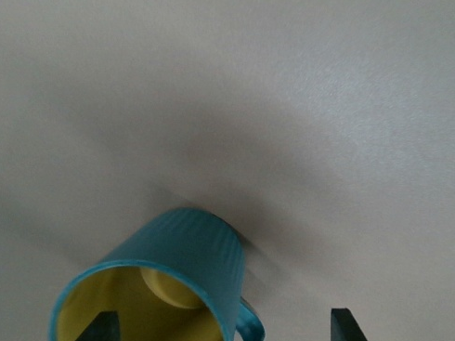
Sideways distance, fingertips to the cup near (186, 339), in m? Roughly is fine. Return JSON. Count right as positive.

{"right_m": -0.03}

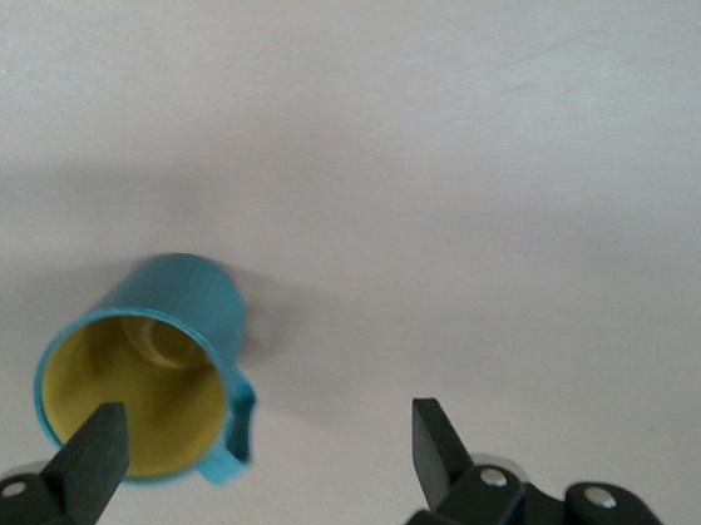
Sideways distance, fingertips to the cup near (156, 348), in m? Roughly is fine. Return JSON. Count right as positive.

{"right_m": -0.07}

